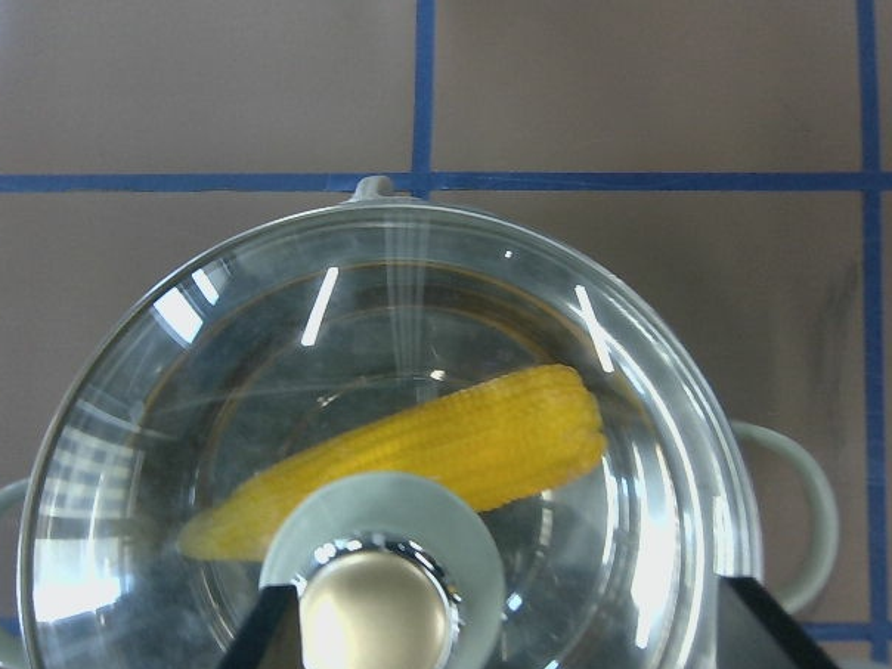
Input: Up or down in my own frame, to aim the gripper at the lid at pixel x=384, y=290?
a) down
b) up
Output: b
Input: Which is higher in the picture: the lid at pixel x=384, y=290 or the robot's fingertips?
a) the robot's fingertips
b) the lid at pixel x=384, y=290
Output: b
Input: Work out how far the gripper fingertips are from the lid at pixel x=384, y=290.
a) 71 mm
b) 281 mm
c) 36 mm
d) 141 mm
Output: d
